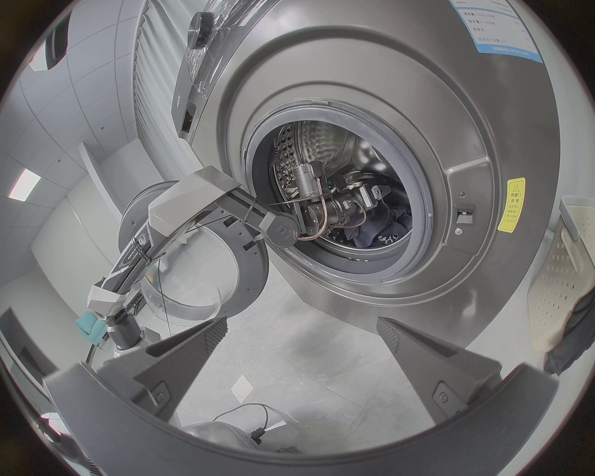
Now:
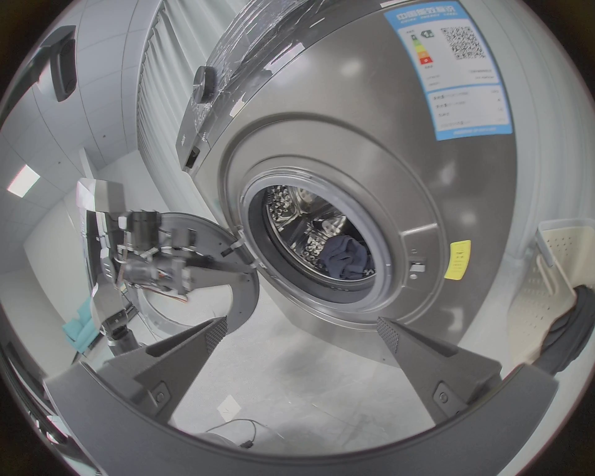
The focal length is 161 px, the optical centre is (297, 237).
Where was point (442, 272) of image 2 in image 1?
[493, 223]
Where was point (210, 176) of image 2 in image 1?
[208, 134]
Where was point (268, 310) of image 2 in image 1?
[278, 287]
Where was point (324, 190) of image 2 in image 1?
[348, 118]
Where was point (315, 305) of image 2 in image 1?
[331, 279]
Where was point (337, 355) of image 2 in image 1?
[352, 334]
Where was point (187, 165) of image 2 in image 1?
[183, 130]
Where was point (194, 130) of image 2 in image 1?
[189, 84]
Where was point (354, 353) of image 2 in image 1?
[370, 331]
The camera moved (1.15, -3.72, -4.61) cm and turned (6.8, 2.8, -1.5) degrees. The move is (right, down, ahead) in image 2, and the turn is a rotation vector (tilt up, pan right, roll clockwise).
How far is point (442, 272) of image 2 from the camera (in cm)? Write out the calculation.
Match in image 1: (493, 223)
Lens distortion: too large to triangulate
Depth by eye ≈ 14.5 cm
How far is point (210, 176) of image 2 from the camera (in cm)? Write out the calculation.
Match in image 1: (208, 134)
Lens distortion: too large to triangulate
Depth by eye ≈ 31.8 cm
